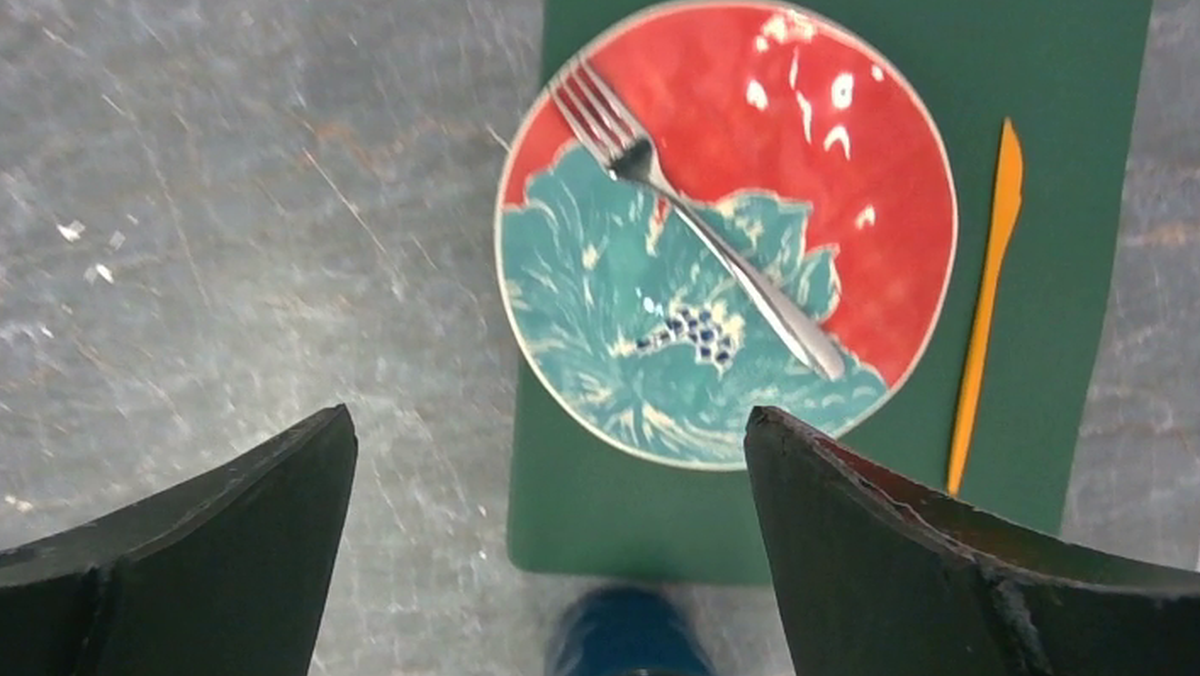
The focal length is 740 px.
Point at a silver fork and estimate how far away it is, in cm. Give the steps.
Location: (611, 135)
Endpoints: (558, 72), (826, 379)
Apparent span = √((826 − 558)² + (379 − 72)²) = 408 px
Physical span ≈ 19.2 cm
Distance from the camera = focal length × physical span ÷ apparent span = 740 × 19.2 ÷ 408 = 34.8 cm
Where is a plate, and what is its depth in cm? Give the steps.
Location: (786, 121)
Endpoints: (496, 233), (954, 233)
Apparent span = 954 − 496 = 458 px
Physical span ≈ 21.4 cm
Distance from the camera = focal length × physical span ÷ apparent span = 740 × 21.4 ÷ 458 = 34.6 cm
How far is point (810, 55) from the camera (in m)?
0.331
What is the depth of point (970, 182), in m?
0.368
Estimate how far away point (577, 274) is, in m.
0.352
